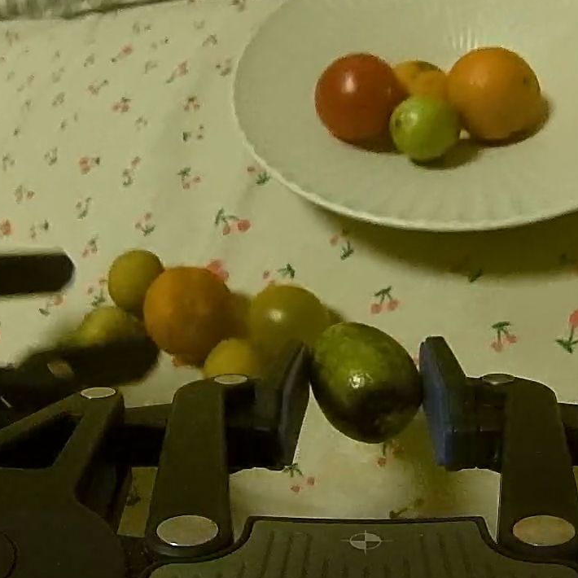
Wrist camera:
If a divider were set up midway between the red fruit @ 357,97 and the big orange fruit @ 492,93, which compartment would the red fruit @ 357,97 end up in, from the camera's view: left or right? Left.
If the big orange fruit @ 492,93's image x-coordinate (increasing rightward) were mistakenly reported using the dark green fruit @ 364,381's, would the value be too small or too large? Too small.
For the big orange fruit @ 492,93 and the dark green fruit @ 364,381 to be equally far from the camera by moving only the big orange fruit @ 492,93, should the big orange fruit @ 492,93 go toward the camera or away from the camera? Toward the camera.
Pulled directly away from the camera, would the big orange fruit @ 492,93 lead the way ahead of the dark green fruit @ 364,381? Yes.
